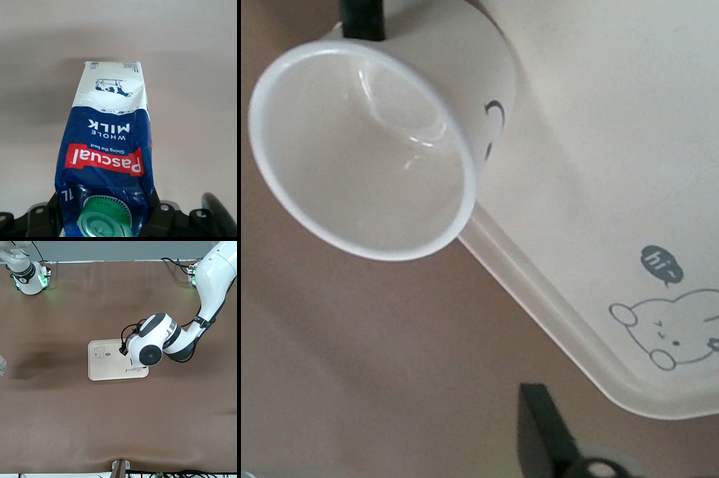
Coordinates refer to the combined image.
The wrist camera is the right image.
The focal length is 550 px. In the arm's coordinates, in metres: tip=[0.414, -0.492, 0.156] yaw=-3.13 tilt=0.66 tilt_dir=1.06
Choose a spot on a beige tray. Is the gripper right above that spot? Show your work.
Beige tray: at (687, 91)
Spot straight below the gripper: (498, 151)
Offset right in the image ≈ 0.078 m
Offset up in the image ≈ 0.046 m
Image right, in the arm's axes = (cos(yaw), sin(yaw)) = (cos(-3.13), sin(-3.13)) = (-1.000, -0.012)
Image up, in the arm's axes = (-sin(yaw), cos(yaw)) = (0.012, -1.000)
Move = offset right · image right + offset up · image up = 0.078 · (-1.000, -0.012) + 0.046 · (0.012, -1.000) = (-0.077, -0.047) m
New position = tip + move = (0.414, -0.492) + (-0.077, -0.047) = (0.337, -0.539) m
Length of the move = √((-0.077)² + (-0.047)²) = 0.090 m
Lined up (within 0.02 m)? 0.090 ≥ 0.02, so no
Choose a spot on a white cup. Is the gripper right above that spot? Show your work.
White cup: at (375, 154)
Spot straight below the gripper: (498, 151)
Offset right in the image ≈ -0.054 m
Offset up in the image ≈ 0.008 m
Image right, in the arm's axes = (cos(yaw), sin(yaw)) = (cos(-3.13), sin(-3.13)) = (-1.000, -0.012)
Image up, in the arm's axes = (-sin(yaw), cos(yaw)) = (0.012, -1.000)
Move = offset right · image right + offset up · image up = -0.054 · (-1.000, -0.012) + 0.008 · (0.012, -1.000) = (0.054, -0.007) m
New position = tip + move = (0.414, -0.492) + (0.054, -0.007) = (0.468, -0.499) m
Length of the move = √(0.054² + (-0.007)²) = 0.054 m
Lined up (within 0.02 m)? 0.054 ≥ 0.02, so no
